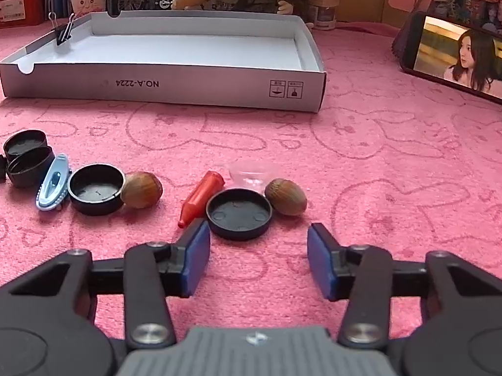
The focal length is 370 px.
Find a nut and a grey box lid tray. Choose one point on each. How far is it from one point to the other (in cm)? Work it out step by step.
Nut: at (286, 197), depth ≈ 18.8 cm
Grey box lid tray: at (164, 83), depth ≈ 28.8 cm
Gap across the image ≈ 11.7 cm
Depth gap = 28.8 - 18.8 = 10.0 cm
Straight-line distance = √(gap across the image² + depth gap²) = √(11.7² + 10.0²) = 15.4 cm
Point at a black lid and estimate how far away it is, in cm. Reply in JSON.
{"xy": [239, 214], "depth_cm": 19.1}
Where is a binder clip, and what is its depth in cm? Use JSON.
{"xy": [65, 32], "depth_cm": 39.7}
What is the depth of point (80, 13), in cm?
54.8
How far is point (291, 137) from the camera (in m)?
0.27
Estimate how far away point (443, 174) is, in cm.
23.5
